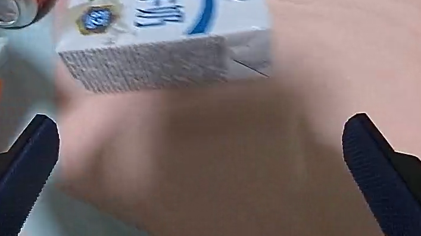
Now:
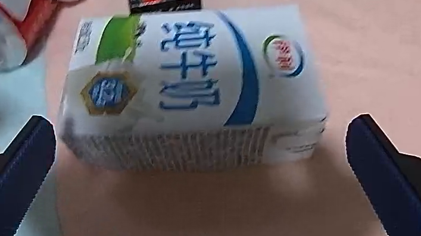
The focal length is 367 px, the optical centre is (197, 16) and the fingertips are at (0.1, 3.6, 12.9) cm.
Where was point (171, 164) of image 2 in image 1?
[149, 79]
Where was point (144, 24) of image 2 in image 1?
out of view
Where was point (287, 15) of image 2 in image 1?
out of view
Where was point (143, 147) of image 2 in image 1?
[124, 61]
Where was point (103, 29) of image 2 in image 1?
out of view
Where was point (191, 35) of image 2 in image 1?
out of view
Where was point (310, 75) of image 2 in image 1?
[260, 0]
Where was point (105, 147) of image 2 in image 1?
[94, 62]
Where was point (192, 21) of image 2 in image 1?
out of view
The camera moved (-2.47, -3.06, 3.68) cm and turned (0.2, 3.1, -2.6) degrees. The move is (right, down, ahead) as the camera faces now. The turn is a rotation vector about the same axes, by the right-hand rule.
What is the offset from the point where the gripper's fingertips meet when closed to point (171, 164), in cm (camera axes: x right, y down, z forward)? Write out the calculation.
In image 1: (149, 79)
Lens distortion: too large to triangulate
Depth ~ 14.8 cm
Right of the camera ~ -1.1 cm
Down from the camera ~ 6.4 cm
From the fingertips = (right, down, depth) - fingertips = (-1.1, 6.4, 14.8) - (0.1, 3.6, 12.9) = (-1.2, 2.8, 1.9) cm
Is that point where the fingertips would close? no
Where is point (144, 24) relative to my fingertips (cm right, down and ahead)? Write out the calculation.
In image 1: out of view, so can't triangulate
Depth ~ 16.7 cm
Right of the camera = (x - centre x) * depth / focal length = (144 - 197) * 16.7 / 367 = -2.4 cm
Down from the camera = (y - centre y) * depth / focal length = (24 - 16) * 16.7 / 367 = 0.4 cm
From the fingertips = (right, down, depth) - fingertips = (-2.4, 0.4, 16.7) - (0.1, 3.6, 12.9) = (-2.5, -3.2, 3.8) cm
Is that point where the fingertips would close? no
